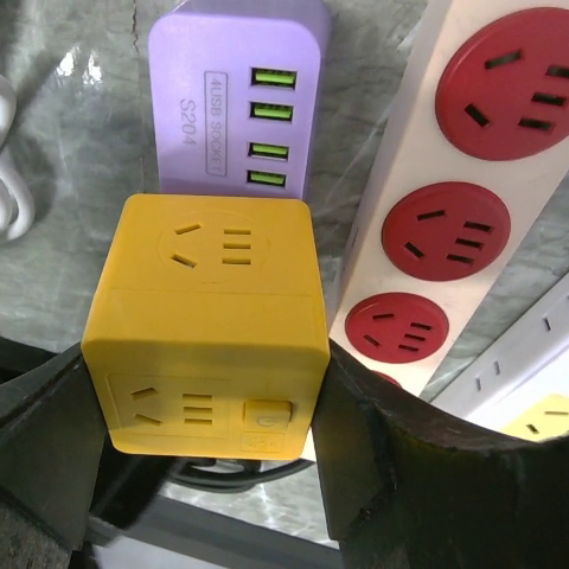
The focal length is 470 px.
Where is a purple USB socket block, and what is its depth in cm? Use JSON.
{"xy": [210, 48], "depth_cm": 11.9}
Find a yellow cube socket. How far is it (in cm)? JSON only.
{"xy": [205, 340], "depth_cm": 10.6}
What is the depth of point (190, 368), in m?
0.11
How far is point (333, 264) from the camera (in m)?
0.20
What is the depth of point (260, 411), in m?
0.12
